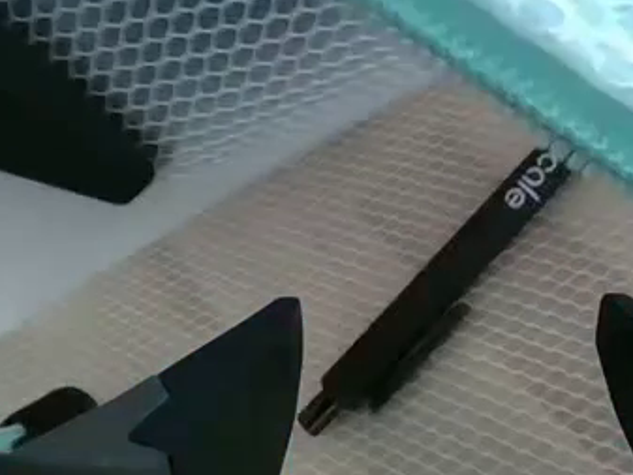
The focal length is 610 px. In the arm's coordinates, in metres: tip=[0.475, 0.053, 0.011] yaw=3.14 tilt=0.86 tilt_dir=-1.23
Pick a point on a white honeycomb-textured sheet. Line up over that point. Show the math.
White honeycomb-textured sheet: pixel (487, 470)
Going straight down, the gripper lands at: (489, 352)
Gap right in the image ≈ -0.001 m
Gap up in the image ≈ -0.024 m
Image right, in the arm's axes = (cos(yaw), sin(yaw)) = (cos(3.14), sin(3.14)) = (-1.000, 0.002)
Image up, in the arm's axes = (-sin(yaw), cos(yaw)) = (-0.002, -1.000)
Move = gap right × image right + gap up × image up = -0.001 × (-1.000, 0.002) + (-0.024) × (-0.002, -1.000) = (0.001, 0.024) m
Target = tip + move = (0.475, 0.053) + (0.001, 0.024) = (0.476, 0.077) m
Distance to move = √(0.001² + 0.024²) = 0.024 m
Lined up to begin with (within 0.02 m)? 0.024 ≥ 0.02, so no
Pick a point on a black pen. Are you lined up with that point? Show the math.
Black pen: pixel (425, 312)
Going straight down, the gripper lands at: (489, 352)
Gap right in the image ≈ -0.013 m
Gap up in the image ≈ 0.010 m
Image right, in the arm's axes = (cos(yaw), sin(yaw)) = (cos(3.14), sin(3.14)) = (-1.000, 0.002)
Image up, in the arm's axes = (-sin(yaw), cos(yaw)) = (-0.002, -1.000)
Move = gap right × image right + gap up × image up = -0.013 × (-1.000, 0.002) + 0.010 × (-0.002, -1.000) = (0.013, -0.010) m
Target = tip + move = (0.475, 0.053) + (0.013, -0.010) = (0.488, 0.043) m
Distance to move = √(0.013² + (-0.010)²) = 0.016 m
Lined up (within 0.02 m)? 0.016 < 0.02, so yes
